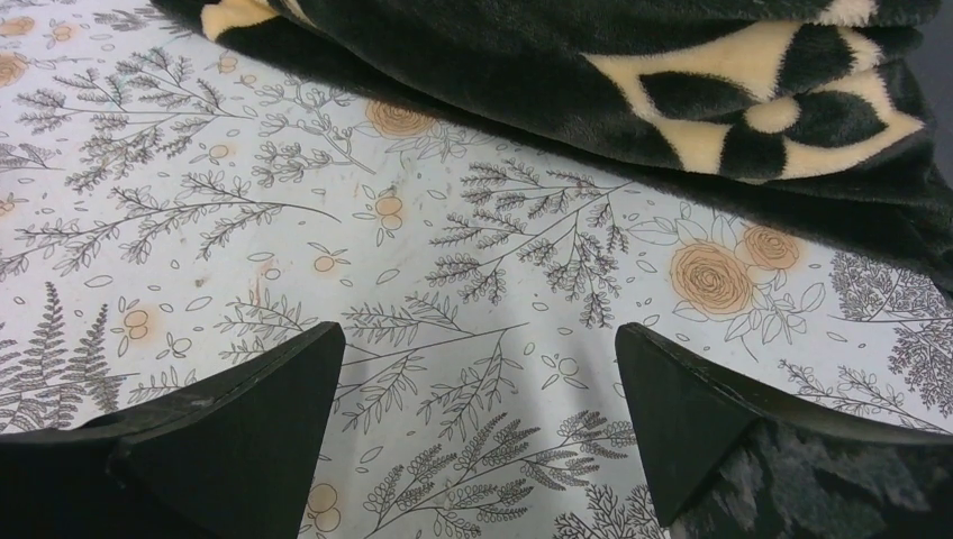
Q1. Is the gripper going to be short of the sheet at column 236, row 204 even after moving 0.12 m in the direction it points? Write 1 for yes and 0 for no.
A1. 0

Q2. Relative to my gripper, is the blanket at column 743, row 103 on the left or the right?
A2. right

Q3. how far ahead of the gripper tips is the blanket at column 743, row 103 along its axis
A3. 10.0 cm

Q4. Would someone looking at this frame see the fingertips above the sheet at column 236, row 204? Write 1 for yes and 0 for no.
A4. 0

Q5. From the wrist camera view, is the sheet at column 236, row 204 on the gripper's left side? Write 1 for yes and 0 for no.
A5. 1

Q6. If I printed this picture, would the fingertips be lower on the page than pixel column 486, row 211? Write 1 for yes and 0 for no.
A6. 1

